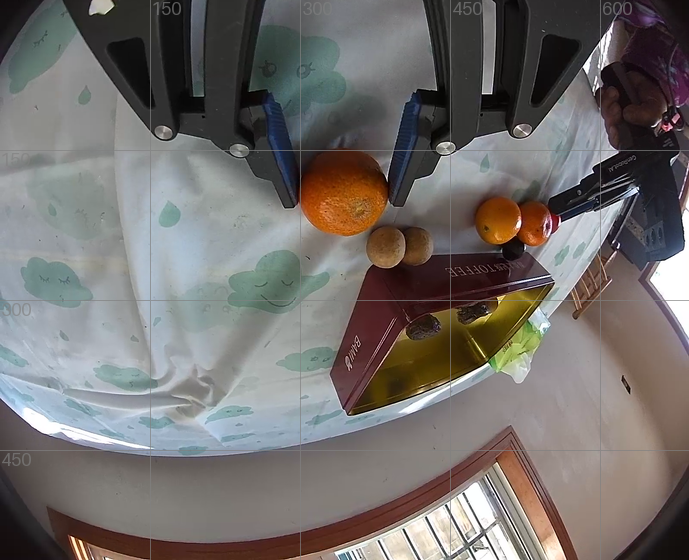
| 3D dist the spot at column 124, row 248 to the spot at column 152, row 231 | 31 millimetres |
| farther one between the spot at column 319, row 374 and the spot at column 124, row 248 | the spot at column 319, row 374 |
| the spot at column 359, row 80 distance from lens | 98 millimetres |
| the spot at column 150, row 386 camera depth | 184 millimetres |
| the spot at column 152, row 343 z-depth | 148 millimetres |
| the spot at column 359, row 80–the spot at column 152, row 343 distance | 208 millimetres |
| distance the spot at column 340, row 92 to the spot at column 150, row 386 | 279 millimetres |
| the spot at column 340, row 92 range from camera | 100 millimetres |
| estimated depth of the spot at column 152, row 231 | 99 millimetres |
